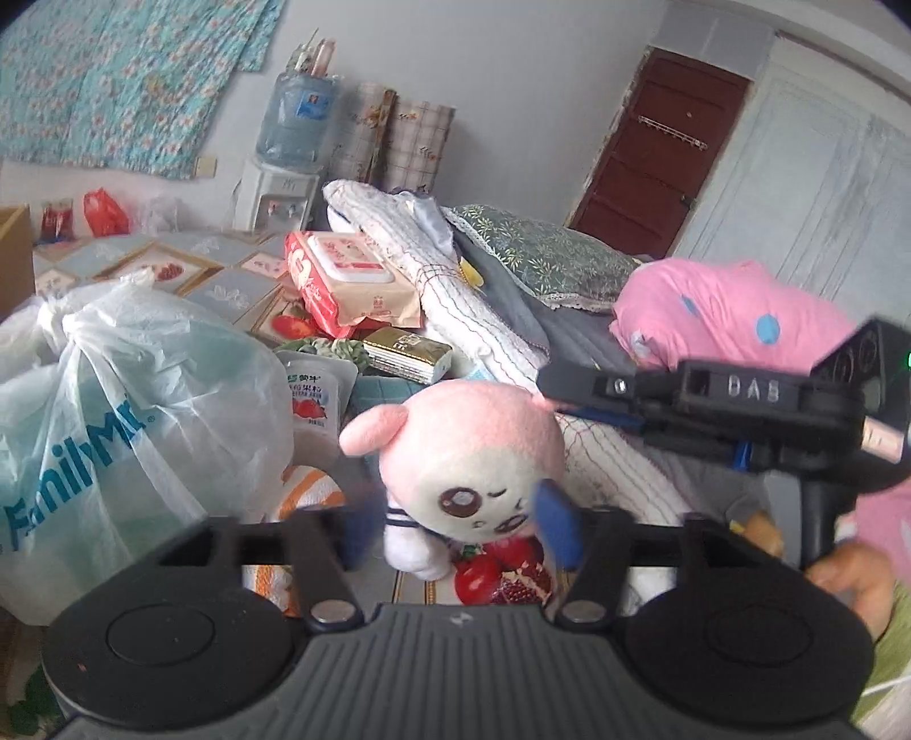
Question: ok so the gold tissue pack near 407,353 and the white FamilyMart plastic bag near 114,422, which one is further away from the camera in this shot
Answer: gold tissue pack

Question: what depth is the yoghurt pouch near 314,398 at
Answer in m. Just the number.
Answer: 0.240

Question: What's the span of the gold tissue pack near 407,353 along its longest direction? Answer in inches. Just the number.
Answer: 3.0

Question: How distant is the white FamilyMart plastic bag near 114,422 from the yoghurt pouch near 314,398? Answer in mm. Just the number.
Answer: 124

